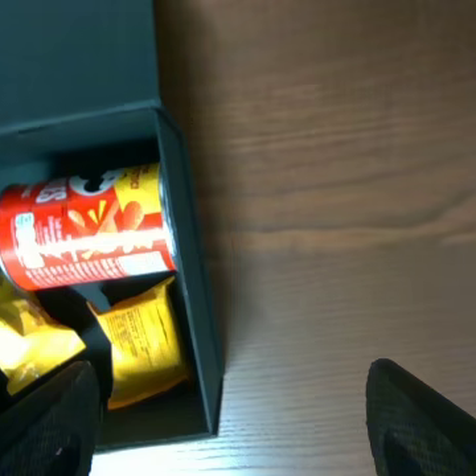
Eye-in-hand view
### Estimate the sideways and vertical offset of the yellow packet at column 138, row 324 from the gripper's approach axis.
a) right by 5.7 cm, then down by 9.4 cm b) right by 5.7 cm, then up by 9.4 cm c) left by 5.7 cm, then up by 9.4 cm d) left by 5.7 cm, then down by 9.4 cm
d

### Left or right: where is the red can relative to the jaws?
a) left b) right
a

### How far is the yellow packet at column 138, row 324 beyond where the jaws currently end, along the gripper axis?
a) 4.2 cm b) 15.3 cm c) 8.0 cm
b

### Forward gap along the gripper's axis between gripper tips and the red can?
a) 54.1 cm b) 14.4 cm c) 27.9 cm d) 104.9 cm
b

